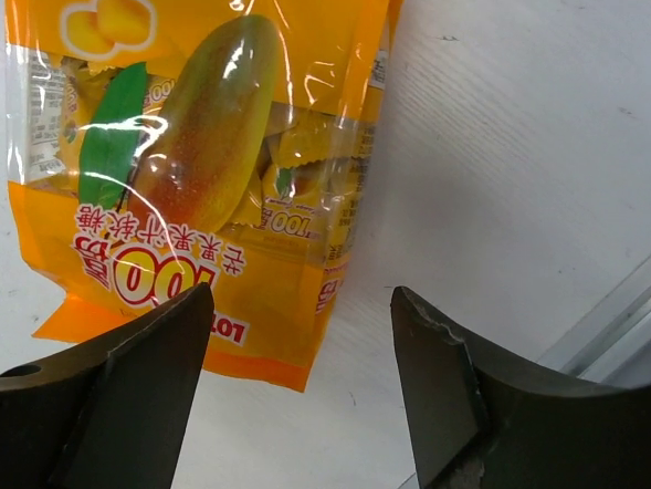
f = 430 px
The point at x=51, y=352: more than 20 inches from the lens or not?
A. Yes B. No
B.
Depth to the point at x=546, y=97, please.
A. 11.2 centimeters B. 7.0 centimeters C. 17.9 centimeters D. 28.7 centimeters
C.
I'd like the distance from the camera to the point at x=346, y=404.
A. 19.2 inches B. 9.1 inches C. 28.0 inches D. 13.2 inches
B.
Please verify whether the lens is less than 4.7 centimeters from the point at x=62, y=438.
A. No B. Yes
A.
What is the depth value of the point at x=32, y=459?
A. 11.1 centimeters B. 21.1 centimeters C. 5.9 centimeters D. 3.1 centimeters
C.
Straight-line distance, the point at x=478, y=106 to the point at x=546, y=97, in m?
0.027 meters
